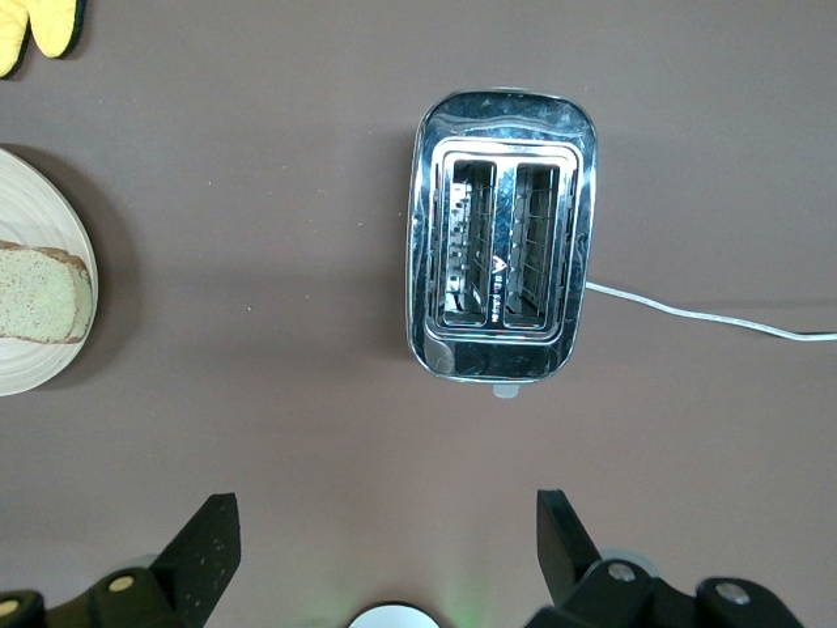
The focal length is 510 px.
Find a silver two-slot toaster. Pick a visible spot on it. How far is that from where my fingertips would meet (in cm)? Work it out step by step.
Where the fingertips would meet: at (388, 500), depth ≈ 16.4 cm
Silver two-slot toaster: at (504, 160), depth ≈ 41.3 cm
Ahead = object depth − fingertip depth = 41.3 − 16.4 = 24.9 cm
Right of the fingertips ≈ 7.8 cm
Down from the fingertips ≈ -18.7 cm
Distance = √(ahead² + right² + down²) = √(24.9² + 7.8² + (-18.7)²) = 32.1 cm
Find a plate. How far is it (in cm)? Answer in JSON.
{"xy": [35, 216], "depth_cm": 58.0}
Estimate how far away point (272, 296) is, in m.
0.623
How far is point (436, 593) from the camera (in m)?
0.713
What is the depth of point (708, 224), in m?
0.599
